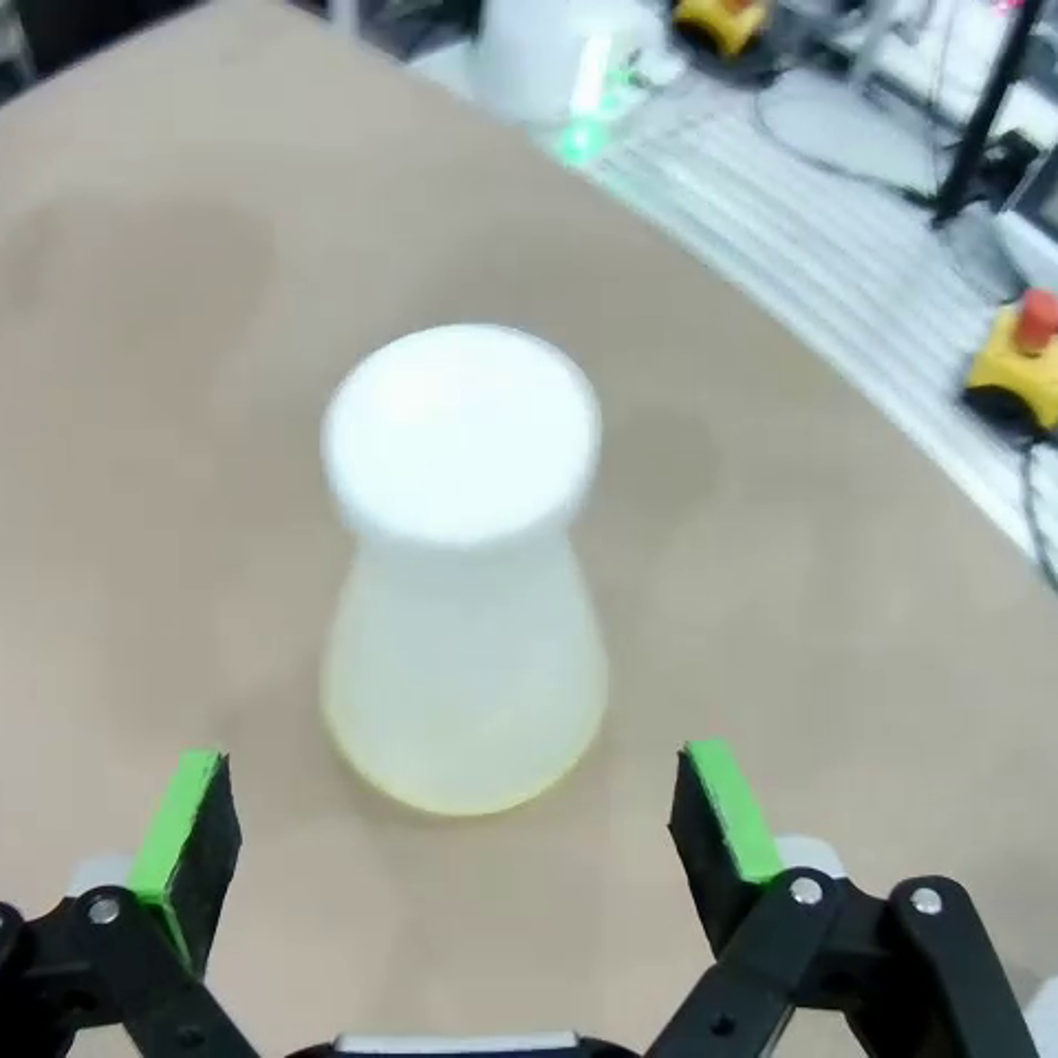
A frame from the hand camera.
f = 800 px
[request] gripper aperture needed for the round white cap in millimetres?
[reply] 52mm
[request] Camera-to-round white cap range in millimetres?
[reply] 148mm
